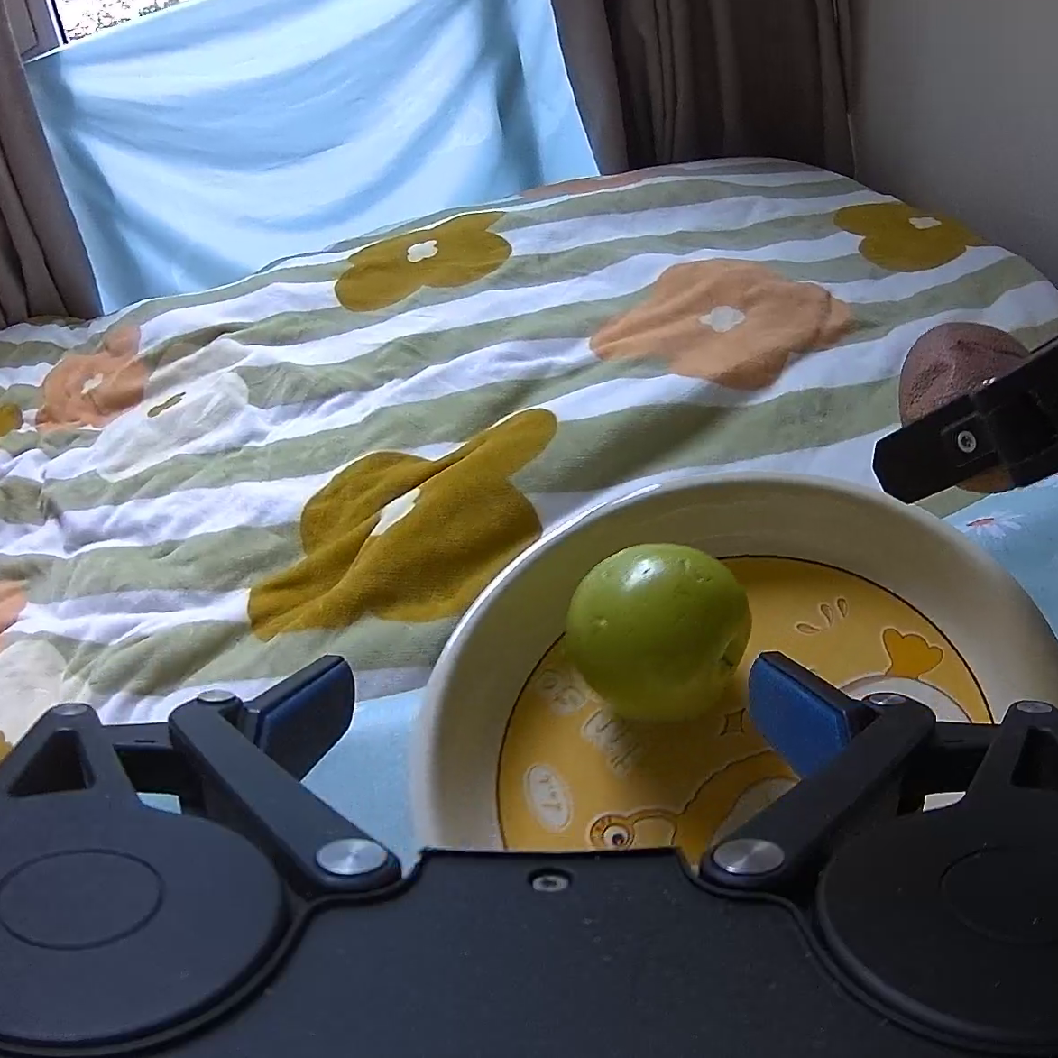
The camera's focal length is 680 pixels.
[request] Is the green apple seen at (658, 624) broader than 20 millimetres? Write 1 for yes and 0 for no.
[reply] 1
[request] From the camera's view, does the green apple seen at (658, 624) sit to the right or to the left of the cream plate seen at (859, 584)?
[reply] left
